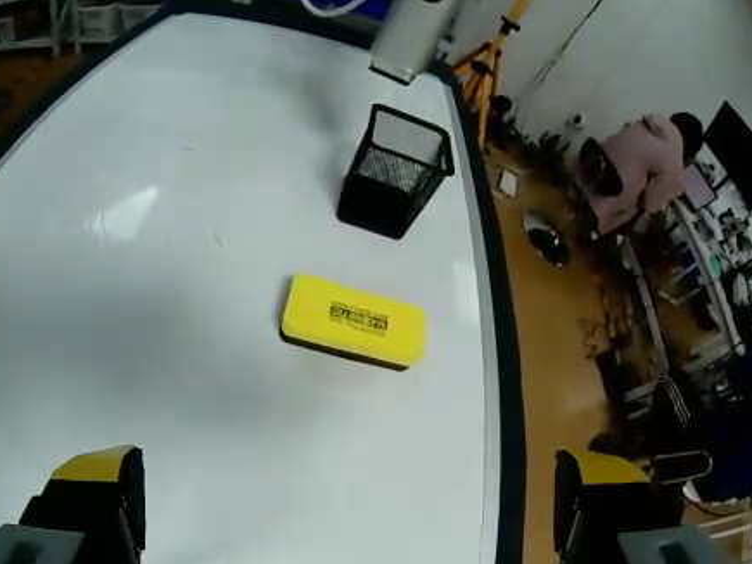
> Longest side of the yellow eraser located at (334,319) — how long? Report lengths in centimetres.
11
